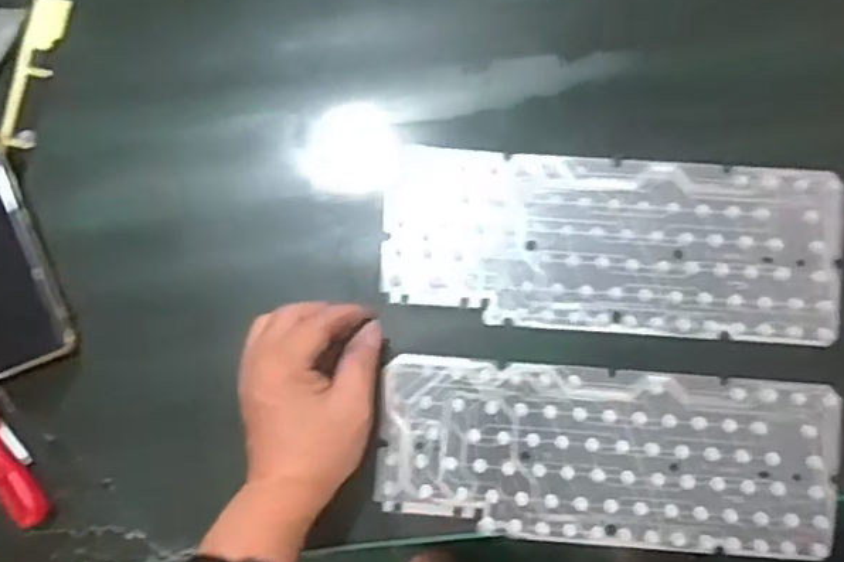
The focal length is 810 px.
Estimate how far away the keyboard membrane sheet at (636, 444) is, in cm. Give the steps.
Edges: (380, 441), (838, 476)
True size ≈ 29.0 cm
Apparent size = sqrt((838 - 380)^2 + (476 - 441)^2) = 459 px
Distance from the camera = focal length * true size / apparent size = 810 * 29.0 / 459 = 51.2 cm
